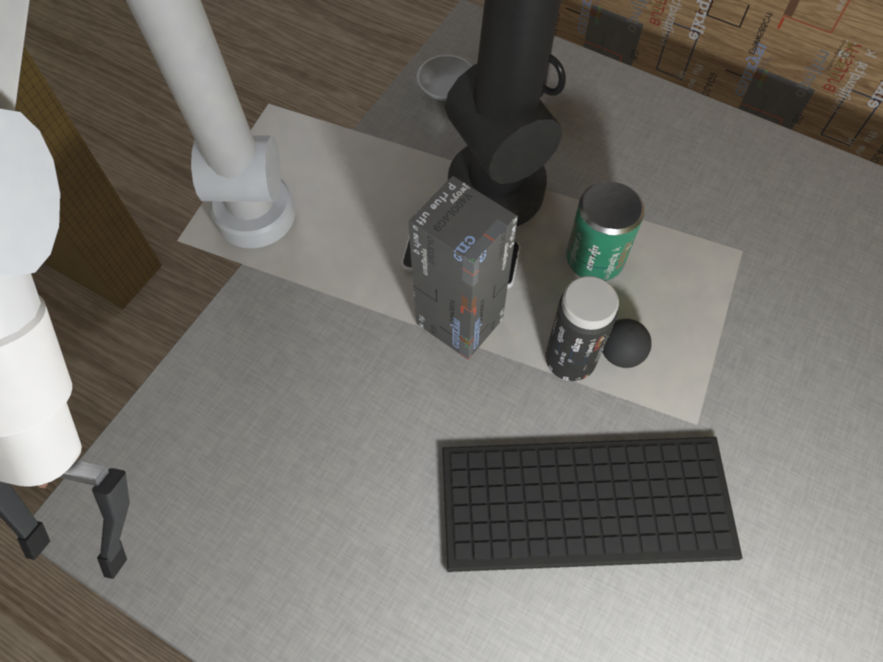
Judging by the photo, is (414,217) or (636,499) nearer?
(414,217)

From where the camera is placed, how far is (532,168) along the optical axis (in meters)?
0.890

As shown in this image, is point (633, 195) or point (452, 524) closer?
point (452, 524)

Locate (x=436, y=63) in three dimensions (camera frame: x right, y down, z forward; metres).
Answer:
(-0.007, -0.382, 1.080)

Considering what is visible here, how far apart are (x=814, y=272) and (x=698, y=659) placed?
0.488 meters

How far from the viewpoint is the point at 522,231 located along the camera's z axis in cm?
96.6

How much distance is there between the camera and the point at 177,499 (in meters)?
0.811

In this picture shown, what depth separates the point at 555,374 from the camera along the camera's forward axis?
2.841ft

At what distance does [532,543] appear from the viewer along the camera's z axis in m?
0.771

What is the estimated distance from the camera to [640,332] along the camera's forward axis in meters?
0.838

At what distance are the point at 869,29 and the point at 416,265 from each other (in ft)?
2.572

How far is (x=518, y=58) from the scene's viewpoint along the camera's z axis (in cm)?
75.1

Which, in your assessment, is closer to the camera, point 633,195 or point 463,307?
point 463,307

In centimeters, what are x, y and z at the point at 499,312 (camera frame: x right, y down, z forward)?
(6.7, -2.1, 87.6)

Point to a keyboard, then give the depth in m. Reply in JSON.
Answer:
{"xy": [587, 504], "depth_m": 0.789}

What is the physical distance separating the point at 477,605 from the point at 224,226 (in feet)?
1.752

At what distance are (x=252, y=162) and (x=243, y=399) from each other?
269 millimetres

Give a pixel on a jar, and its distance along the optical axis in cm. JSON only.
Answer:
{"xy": [581, 327], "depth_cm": 75.5}

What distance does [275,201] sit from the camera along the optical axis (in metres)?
0.946
